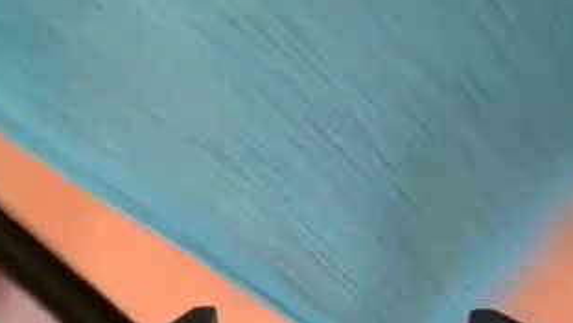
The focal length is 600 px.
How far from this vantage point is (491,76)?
5.47 inches

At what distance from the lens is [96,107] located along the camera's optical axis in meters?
0.20

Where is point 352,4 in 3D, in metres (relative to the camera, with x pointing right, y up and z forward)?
(0.016, 0.038, 0.150)

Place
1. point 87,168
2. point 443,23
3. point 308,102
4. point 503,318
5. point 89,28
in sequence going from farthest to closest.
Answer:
1. point 87,168
2. point 89,28
3. point 308,102
4. point 443,23
5. point 503,318

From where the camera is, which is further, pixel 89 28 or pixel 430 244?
pixel 89 28

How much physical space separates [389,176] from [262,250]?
5.1 cm

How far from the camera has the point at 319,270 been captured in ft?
0.59

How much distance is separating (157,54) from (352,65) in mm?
62

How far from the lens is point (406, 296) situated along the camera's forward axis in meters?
0.17

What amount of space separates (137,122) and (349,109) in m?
0.07

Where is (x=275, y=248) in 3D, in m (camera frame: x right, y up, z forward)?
(-0.003, -0.027, 0.186)

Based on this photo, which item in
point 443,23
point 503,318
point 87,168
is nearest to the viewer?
point 503,318

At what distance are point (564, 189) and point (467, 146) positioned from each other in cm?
2.5

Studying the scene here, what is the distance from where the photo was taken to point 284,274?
0.616 ft

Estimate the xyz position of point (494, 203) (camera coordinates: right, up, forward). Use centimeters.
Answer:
(5.2, -1.1, 14.9)

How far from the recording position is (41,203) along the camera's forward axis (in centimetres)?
23.6

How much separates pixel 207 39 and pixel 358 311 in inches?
3.57

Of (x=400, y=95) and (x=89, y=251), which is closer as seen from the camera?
(x=400, y=95)

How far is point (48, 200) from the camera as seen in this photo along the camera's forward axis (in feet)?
0.77

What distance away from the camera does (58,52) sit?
201mm

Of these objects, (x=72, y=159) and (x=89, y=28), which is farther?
(x=72, y=159)

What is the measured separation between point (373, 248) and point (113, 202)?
98 mm

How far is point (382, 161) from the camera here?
0.16 m
